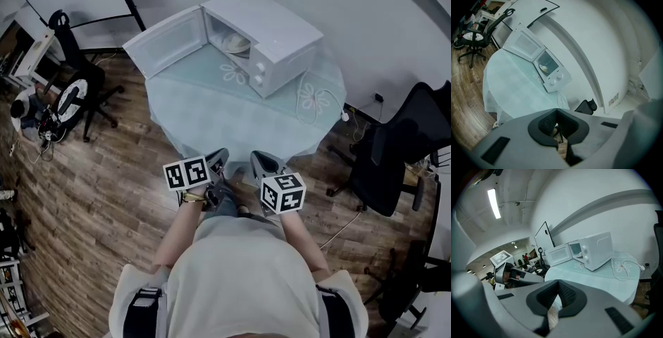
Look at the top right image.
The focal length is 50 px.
I'd like the distance from the camera to the microwave at (554, 78). In cm, please. Number only. 40.5
Could you check which is nearer to the camera, point (596, 94) or the dish at (544, 68)? dish at (544, 68)
What distance is point (525, 101) from the camera at? In cm, please. Number only. 22.1
For the log: distance between the microwave at (554, 78) and the dish at (544, 68)? In cm, please. Number only. 22.9
What's the extra depth of point (543, 76) beyond point (530, 92)? In cm, please. Number only. 20.7
What's the spatial distance between point (530, 92) and point (513, 77)? In cm, please. Number only. 13.2
Could you work out the distance between point (596, 94) and point (525, 101)? In cm, please. Number only. 181.5
